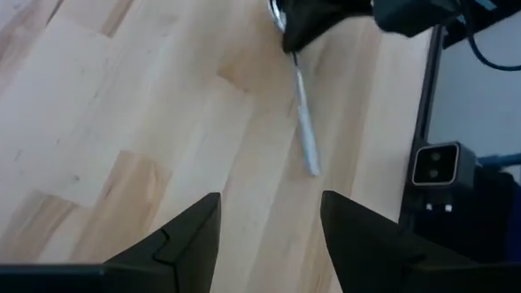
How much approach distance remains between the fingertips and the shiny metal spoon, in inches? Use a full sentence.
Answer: The forward distance from the fingertips along the gripper's pointing direction to the shiny metal spoon is 8.1 inches.
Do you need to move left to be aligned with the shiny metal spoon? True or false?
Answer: False
